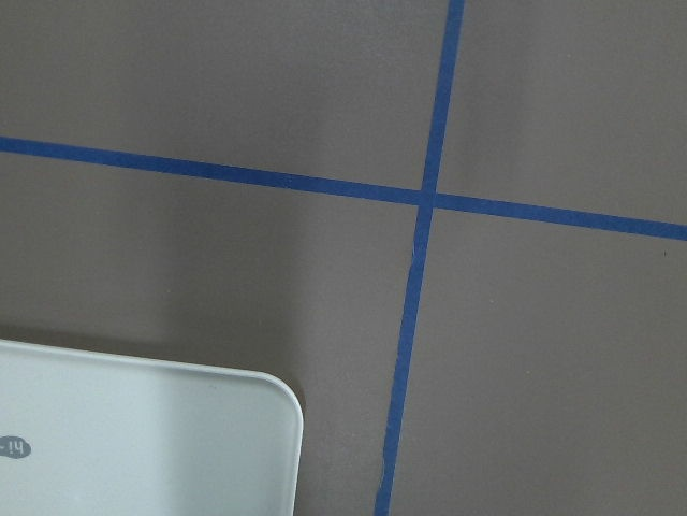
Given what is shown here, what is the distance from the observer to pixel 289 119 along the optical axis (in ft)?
1.081

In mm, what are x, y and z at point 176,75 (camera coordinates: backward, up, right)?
(-328, 119, -111)

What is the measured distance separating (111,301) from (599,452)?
14.01 inches

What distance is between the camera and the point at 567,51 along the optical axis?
0.324 m

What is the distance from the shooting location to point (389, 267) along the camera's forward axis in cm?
33.7

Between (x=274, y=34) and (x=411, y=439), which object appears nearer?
(x=274, y=34)

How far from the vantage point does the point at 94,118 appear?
0.330 metres

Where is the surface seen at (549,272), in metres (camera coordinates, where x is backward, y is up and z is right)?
(-0.336, -0.011, 0.139)

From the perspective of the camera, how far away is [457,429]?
0.346m

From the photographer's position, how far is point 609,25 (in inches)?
12.71

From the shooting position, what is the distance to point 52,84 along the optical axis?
0.328 metres

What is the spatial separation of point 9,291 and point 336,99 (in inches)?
10.23

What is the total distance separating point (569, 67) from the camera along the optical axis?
0.325 metres

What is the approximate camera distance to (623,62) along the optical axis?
0.325 metres

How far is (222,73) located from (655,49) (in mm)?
285

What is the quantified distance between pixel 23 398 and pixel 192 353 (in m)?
0.123

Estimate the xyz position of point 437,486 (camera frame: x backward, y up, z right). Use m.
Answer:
(-0.350, -0.163, 0.066)

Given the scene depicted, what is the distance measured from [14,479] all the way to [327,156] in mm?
317

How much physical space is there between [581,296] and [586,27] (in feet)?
0.582
